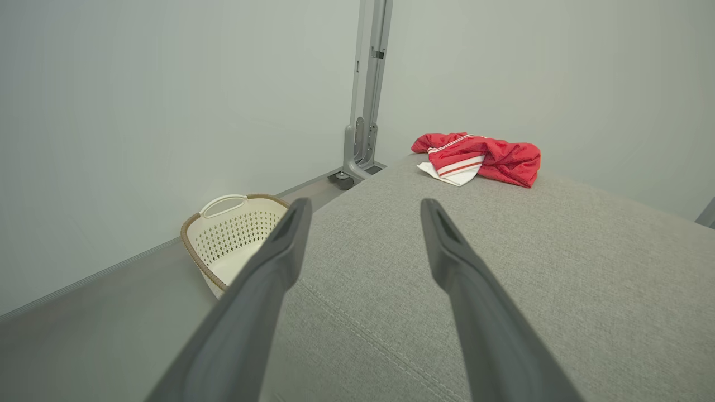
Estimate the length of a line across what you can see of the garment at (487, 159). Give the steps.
Actual size ≈ 16.8 cm
Opposite edges: (429, 157), (540, 161)
Apparent size = √((540 - 429)² + (161 - 157)²) = 111 px
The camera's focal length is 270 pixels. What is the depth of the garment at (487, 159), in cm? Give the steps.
Distance = focal length · actual size / apparent size = 270 · 16.8 / 111 = 40.9 cm
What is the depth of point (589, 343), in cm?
21.6
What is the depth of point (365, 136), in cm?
101.1
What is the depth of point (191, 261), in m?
0.603
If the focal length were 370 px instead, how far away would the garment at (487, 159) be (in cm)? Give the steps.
Distance = focal length · actual size / apparent size = 370 · 16.8 / 111 = 56.0 cm
